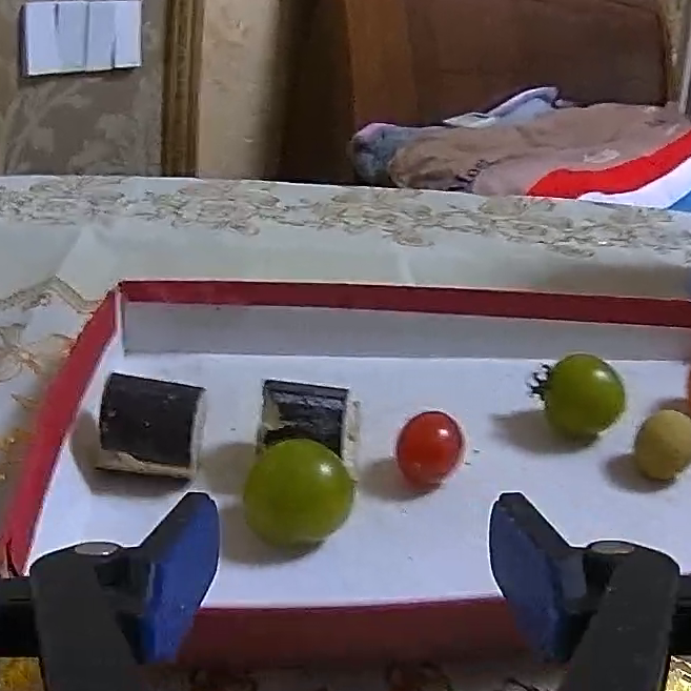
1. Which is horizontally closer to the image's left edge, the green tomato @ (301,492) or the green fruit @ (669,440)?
The green tomato.
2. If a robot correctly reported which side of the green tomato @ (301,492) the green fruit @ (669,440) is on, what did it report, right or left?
Right.
